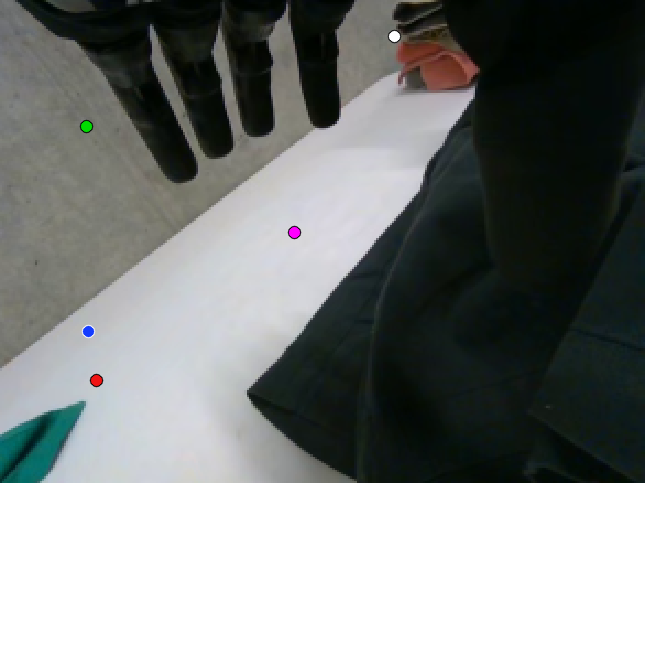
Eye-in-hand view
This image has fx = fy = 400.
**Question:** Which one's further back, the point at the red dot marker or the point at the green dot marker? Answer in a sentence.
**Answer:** Seen from the camera, of the point at the red dot marker and the point at the green dot marker the further one is the point at the green dot marker.

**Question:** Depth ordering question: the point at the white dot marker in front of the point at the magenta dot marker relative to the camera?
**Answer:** No.

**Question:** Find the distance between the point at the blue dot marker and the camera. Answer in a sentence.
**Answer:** The z-distance from the camera to the point at the blue dot marker is 554 mm.

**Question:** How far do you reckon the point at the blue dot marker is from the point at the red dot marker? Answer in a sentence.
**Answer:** The distance separating the point at the blue dot marker and the point at the red dot marker is roughly 156 mm.

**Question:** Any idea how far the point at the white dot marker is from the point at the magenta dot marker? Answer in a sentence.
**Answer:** Between the point at the white dot marker and the point at the magenta dot marker, the distance is 686 mm.

